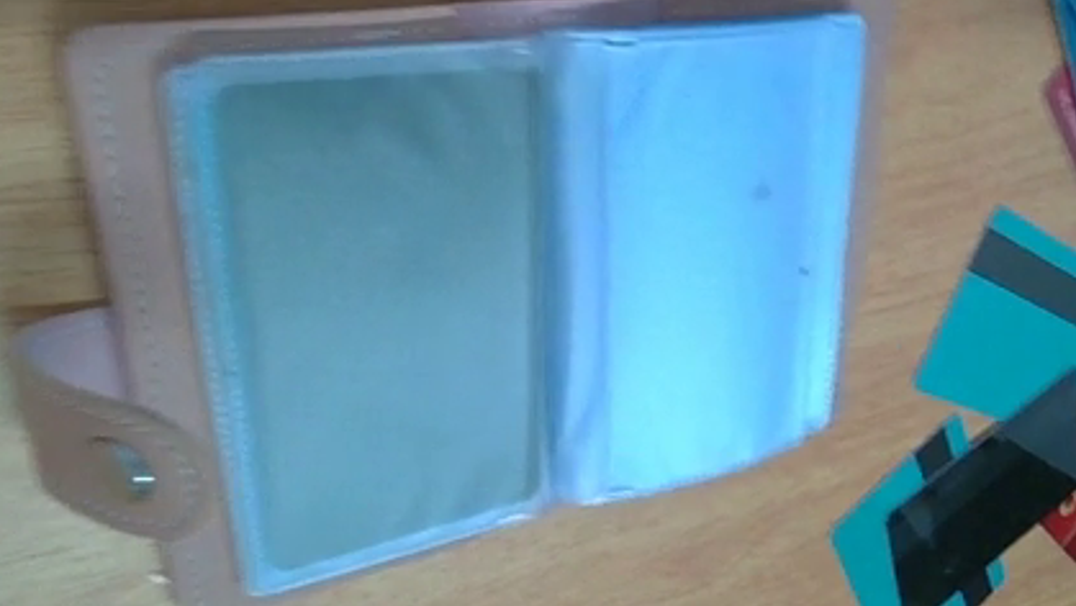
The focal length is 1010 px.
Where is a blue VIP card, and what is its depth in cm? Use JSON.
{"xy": [1033, 317], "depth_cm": 29.0}
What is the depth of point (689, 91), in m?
0.186
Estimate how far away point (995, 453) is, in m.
0.304
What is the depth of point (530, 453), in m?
0.195
